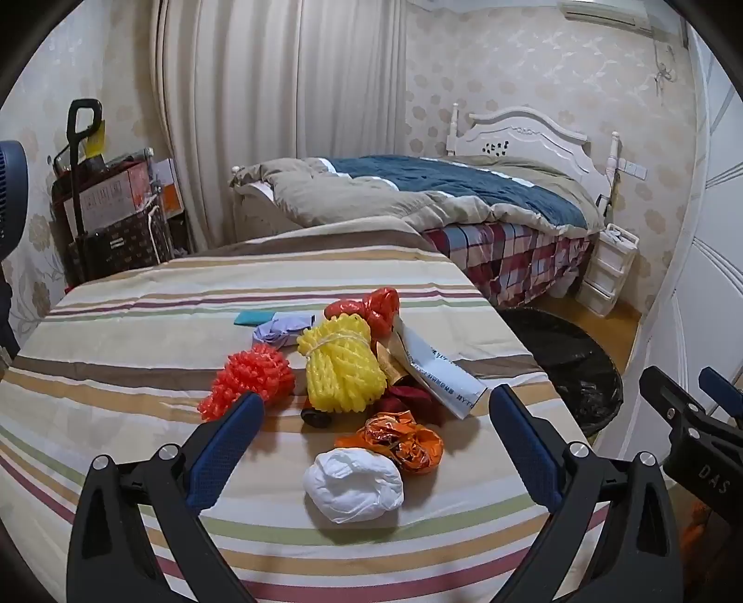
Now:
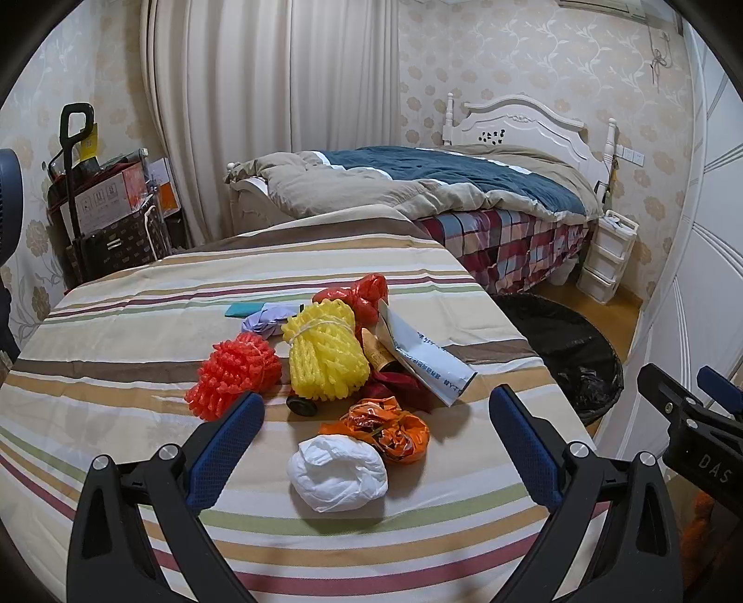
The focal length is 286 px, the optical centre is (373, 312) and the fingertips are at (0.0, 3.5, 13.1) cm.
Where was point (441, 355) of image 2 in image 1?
[453, 369]
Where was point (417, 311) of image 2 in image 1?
[427, 325]
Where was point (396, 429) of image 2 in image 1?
[412, 442]
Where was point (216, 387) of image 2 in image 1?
[232, 398]
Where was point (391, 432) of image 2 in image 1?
[408, 445]
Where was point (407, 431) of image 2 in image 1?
[422, 444]
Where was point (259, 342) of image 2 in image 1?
[274, 353]
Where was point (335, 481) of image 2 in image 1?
[354, 493]
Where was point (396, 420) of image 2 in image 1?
[412, 433]
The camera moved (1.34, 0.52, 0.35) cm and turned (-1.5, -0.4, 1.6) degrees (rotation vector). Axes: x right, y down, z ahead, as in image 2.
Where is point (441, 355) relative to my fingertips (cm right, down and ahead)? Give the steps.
Match in image 1: (453, 369)
Lens distortion: too large to triangulate
Estimated depth ≈ 19.9 cm
Right of the camera ≈ 4.9 cm
Down from the camera ≈ 3.1 cm
From the fingertips = (right, down, depth) - fingertips = (4.9, 3.1, 19.9) - (0.0, 3.5, 13.1) = (4.9, -0.4, 6.8) cm
If I closed now, would that point be between the fingertips? no
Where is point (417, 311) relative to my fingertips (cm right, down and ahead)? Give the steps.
Match in image 1: (427, 325)
Lens distortion: too large to triangulate
Estimated depth ≈ 29.8 cm
Right of the camera = (x - centre x) * depth / focal length = (417 - 373) * 29.8 / 286 = 4.6 cm
Down from the camera = (y - centre y) * depth / focal length = (311 - 312) * 29.8 / 286 = -0.1 cm
From the fingertips = (right, down, depth) - fingertips = (4.6, -0.1, 29.8) - (0.0, 3.5, 13.1) = (4.6, -3.6, 16.7) cm
If I closed now, would that point be between the fingertips? no
